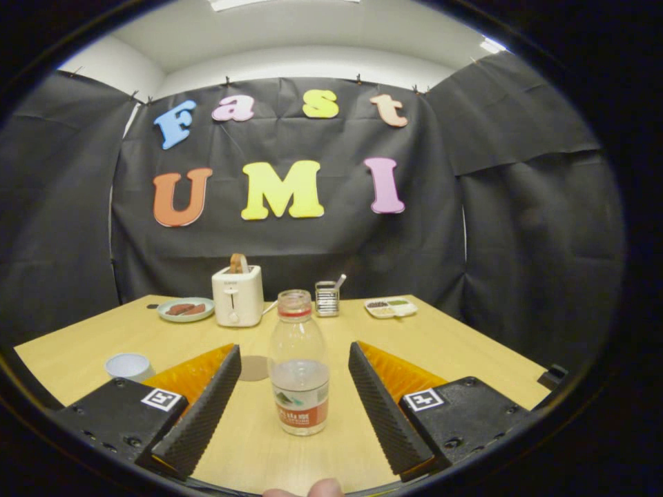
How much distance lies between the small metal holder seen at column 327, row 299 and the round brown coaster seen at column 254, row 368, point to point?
35.2 centimeters

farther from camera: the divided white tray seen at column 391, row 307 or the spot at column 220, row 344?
the divided white tray seen at column 391, row 307

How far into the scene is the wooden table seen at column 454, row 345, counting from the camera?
40.3 centimeters

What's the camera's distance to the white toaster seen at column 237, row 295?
53.0 centimeters

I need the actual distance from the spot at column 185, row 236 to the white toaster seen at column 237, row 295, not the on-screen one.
53.7 centimeters

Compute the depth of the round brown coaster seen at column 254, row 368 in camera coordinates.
34.2 centimeters

